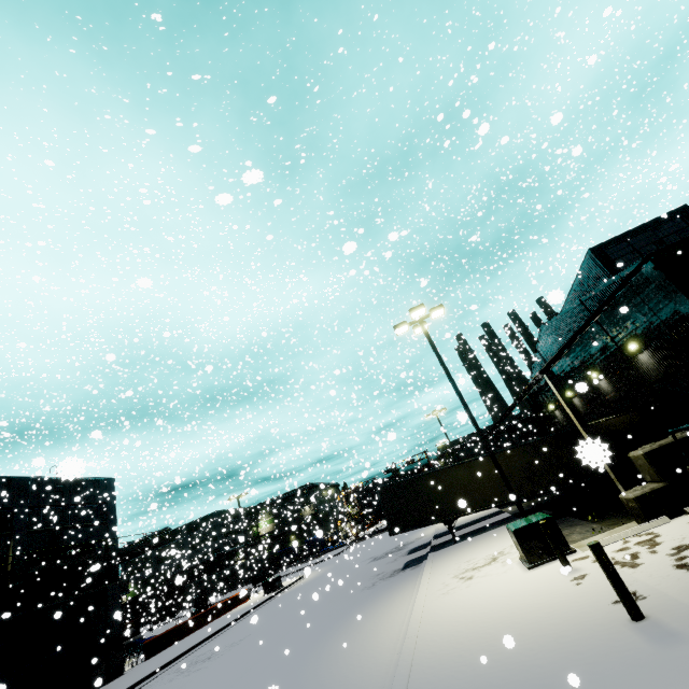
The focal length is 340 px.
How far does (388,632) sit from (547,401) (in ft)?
88.1

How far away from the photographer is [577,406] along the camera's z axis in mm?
25922

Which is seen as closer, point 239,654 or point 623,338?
point 239,654

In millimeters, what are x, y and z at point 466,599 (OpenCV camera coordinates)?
(3525, 7344, 9938)

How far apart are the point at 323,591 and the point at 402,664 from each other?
18.7 meters

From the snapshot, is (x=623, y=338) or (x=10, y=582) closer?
(x=623, y=338)

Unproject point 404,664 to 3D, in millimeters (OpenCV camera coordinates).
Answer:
(1282, 6871, 7391)

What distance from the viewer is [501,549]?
13.9 metres

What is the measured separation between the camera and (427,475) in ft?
68.2

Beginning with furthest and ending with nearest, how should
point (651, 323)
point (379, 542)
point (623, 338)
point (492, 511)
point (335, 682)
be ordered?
point (379, 542), point (492, 511), point (623, 338), point (651, 323), point (335, 682)

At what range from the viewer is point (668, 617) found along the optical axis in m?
5.47

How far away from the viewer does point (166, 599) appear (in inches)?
2586

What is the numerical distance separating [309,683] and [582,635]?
7.36 meters

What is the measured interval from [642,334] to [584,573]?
12871mm

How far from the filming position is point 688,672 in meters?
4.27

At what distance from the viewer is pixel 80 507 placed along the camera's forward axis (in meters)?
31.0

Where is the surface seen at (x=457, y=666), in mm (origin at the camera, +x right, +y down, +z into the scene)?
(2133, 6113, 6531)

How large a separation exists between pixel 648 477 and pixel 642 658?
8.55 metres

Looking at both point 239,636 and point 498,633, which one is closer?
point 498,633

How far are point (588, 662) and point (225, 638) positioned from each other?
2262 cm

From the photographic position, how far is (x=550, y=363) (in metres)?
13.5

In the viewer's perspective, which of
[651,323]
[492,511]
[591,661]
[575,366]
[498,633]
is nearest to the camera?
[591,661]

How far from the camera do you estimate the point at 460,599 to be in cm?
1016
